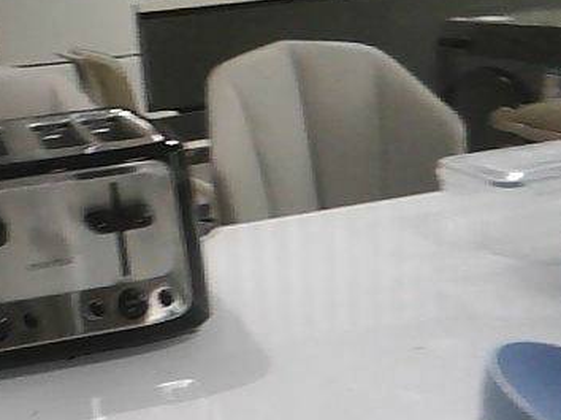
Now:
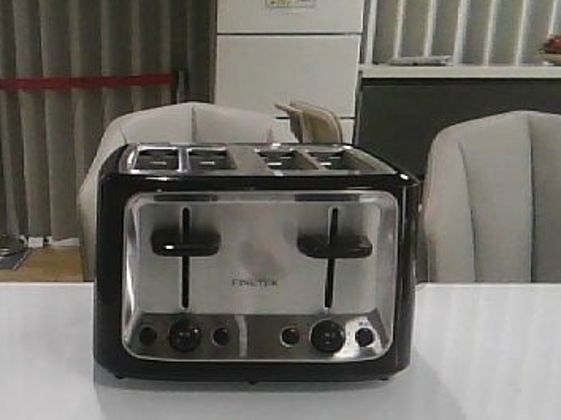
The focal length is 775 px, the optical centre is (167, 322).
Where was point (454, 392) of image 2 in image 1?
[251, 332]
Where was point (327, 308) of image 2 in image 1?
[126, 276]
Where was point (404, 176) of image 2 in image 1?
[171, 142]
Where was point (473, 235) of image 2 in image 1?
[259, 166]
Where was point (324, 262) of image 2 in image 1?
[113, 235]
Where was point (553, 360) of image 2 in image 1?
[333, 284]
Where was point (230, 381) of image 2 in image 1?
[46, 362]
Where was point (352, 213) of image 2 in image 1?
[130, 185]
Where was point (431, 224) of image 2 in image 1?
[220, 162]
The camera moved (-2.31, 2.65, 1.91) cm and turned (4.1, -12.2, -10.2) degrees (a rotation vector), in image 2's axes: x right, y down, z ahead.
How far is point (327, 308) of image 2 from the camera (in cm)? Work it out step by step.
Same point in image 1: (126, 276)
Lens distortion: small
Corrected for the turn = (126, 276) rotated by (-4.1, 12.2, 10.2) degrees = (295, 339)
Parallax in x = 295 - 327 = -32 px
Pixels from centre = 295 - 167 = 128 px
Depth = (focal length * move right - pixels from centre * move ahead) / parallax = (775 * (-2.31) - 128 * 1.91) / (-32) = (-1790.25 - 244.48) / (-32) = -2034.73 / (-32) = 63.6 cm
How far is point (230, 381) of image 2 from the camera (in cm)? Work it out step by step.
Same point in image 1: (46, 362)
Lens distortion: small
Corrected for the turn = (46, 362) rotated by (-4.1, 12.2, 10.2) degrees = (201, 410)
Parallax in x = 201 - 230 = -29 px
Pixels from centre = 201 - 167 = 34 px
Depth = (focal length * move right - pixels from centre * move ahead) / parallax = (775 * (-2.31) - 34 * 1.91) / (-29) = (-1790.25 - 64.94) / (-29) = -1855.19 / (-29) = 64.0 cm
